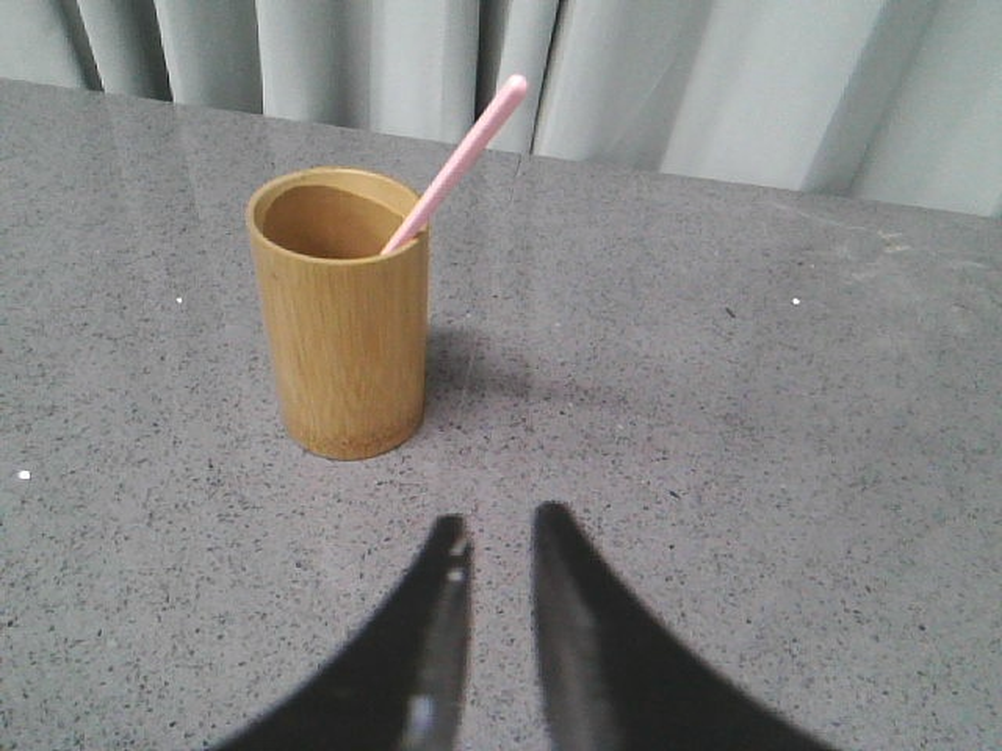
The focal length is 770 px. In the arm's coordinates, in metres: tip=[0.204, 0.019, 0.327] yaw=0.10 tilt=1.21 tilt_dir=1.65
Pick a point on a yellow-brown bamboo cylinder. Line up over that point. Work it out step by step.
Yellow-brown bamboo cylinder: at (342, 305)
Spot straight below the gripper: below the picture
Offset right in the picture ~ -0.067 m
Offset up in the picture ~ 0.198 m
Picture right, in the arm's axes = (cos(yaw), sin(yaw)) = (cos(0.10), sin(0.10)) = (0.995, 0.100)
Picture up, in the arm's axes = (-sin(yaw), cos(yaw)) = (-0.100, 0.995)
Move = offset right * picture right + offset up * picture up = -0.067 * (0.995, 0.100) + 0.198 * (-0.100, 0.995) = (-0.086, 0.190) m
Target = tip + move = (0.204, 0.019) + (-0.086, 0.190) = (0.118, 0.209) m
Length of the move = sqrt((-0.086)**2 + 0.190**2) = 0.209 m
Lined up before moving (within 0.02 m)? 0.209 >= 0.02, so no
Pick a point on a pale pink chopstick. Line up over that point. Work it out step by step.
Pale pink chopstick: at (509, 94)
Spot straight below the gripper: below the picture
Offset right in the picture ~ 0.002 m
Offset up in the picture ~ 0.198 m
Picture right, in the arm's axes = (cos(yaw), sin(yaw)) = (cos(0.10), sin(0.10)) = (0.995, 0.100)
Picture up, in the arm's axes = (-sin(yaw), cos(yaw)) = (-0.100, 0.995)
Move = offset right * picture right + offset up * picture up = 0.002 * (0.995, 0.100) + 0.198 * (-0.100, 0.995) = (-0.018, 0.197) m
Target = tip + move = (0.204, 0.019) + (-0.018, 0.197) = (0.186, 0.216) m
Length of the move = sqrt((-0.018)**2 + 0.197**2) = 0.198 m
Lined up before moving (within 0.02 m)? 0.198 >= 0.02, so no
